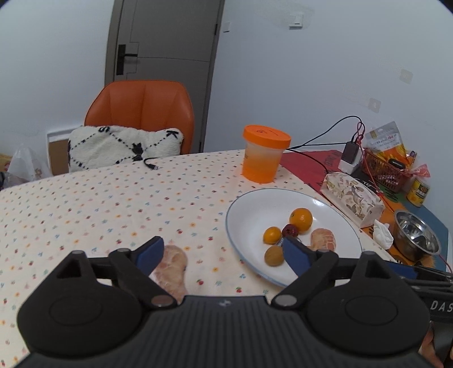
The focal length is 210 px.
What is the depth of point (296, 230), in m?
0.296
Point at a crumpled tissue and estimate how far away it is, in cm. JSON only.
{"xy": [384, 233], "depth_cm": 30.5}
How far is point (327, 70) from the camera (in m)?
0.806
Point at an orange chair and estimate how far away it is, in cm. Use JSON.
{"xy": [141, 113], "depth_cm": 83.5}
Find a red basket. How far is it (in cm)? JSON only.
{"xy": [386, 169], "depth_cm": 57.5}
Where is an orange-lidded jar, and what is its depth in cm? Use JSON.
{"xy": [265, 154], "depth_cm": 42.4}
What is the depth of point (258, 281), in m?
0.243
